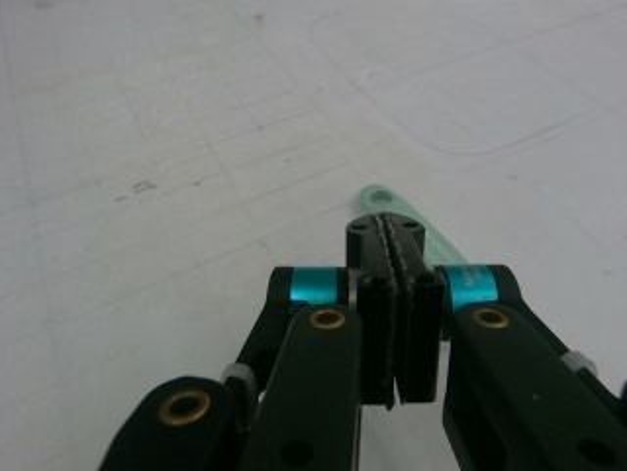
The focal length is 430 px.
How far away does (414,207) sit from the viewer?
0.535 ft

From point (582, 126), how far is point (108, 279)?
0.681 feet

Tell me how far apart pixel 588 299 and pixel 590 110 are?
0.11m

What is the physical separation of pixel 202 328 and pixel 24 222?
0.09m

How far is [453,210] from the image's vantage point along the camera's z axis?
0.16 metres

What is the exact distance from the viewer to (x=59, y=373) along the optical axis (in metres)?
0.13

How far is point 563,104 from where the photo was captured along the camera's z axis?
19.9cm

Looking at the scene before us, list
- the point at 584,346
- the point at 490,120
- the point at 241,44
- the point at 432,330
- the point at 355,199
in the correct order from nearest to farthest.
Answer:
1. the point at 432,330
2. the point at 584,346
3. the point at 355,199
4. the point at 490,120
5. the point at 241,44

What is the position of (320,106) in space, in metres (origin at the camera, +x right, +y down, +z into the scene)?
(0.003, -0.060, 0.198)

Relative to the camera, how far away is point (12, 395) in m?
0.12

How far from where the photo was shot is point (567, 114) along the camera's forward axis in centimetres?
19.4

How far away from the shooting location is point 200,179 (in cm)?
17.0

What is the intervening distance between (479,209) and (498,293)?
0.308 ft

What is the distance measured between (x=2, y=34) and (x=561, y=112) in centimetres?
30.5

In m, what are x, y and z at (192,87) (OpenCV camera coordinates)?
(-0.058, -0.072, 0.209)

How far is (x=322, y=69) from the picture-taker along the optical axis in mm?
217

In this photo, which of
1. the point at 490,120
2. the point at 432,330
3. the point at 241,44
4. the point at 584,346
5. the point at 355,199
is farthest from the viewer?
the point at 241,44

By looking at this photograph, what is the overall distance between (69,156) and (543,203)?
0.634 ft

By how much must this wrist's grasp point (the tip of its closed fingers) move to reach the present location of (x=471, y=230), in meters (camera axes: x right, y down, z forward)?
(0.044, -0.010, 0.044)

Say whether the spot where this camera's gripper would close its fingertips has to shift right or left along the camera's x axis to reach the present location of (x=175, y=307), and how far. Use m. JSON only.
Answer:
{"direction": "left", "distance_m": 0.058}

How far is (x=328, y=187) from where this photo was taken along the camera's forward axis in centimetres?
16.8

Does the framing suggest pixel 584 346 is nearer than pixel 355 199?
Yes

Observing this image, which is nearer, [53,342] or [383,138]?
[53,342]

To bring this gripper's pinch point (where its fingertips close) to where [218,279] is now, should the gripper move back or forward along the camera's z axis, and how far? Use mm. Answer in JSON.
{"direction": "forward", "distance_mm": 31}

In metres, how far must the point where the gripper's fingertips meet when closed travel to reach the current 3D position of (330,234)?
0.04

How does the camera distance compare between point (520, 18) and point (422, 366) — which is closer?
point (422, 366)

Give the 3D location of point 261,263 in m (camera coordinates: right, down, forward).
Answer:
(-0.018, 0.010, 0.148)
